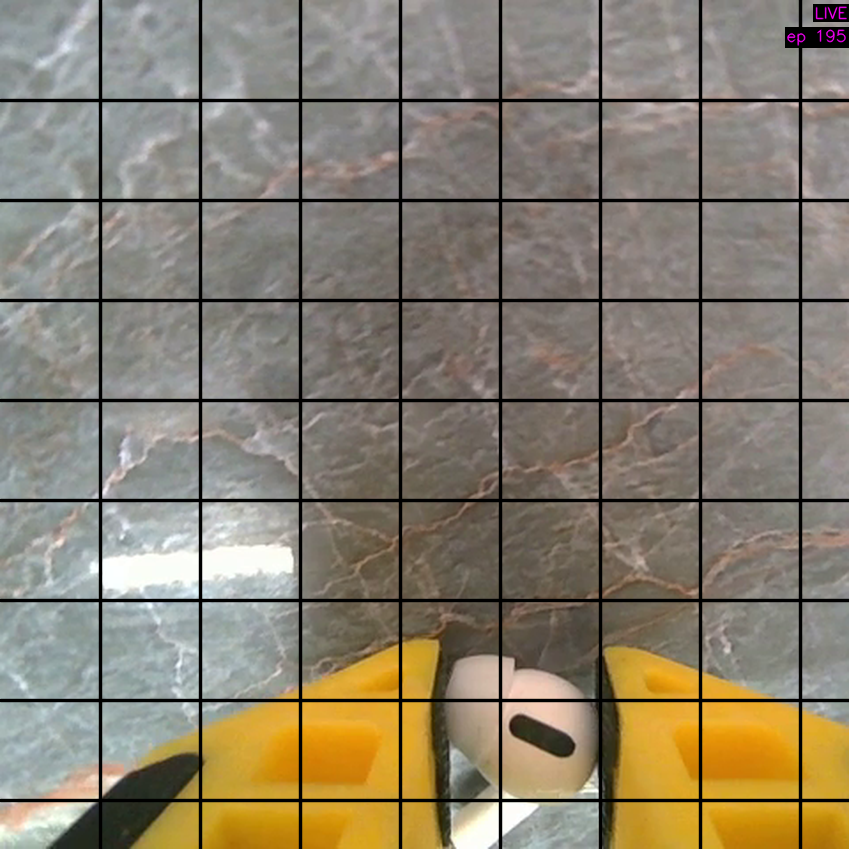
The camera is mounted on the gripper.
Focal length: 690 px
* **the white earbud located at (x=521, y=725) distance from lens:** 8.4 centimetres.
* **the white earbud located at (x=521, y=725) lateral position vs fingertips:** Left 0.1 centimetres.
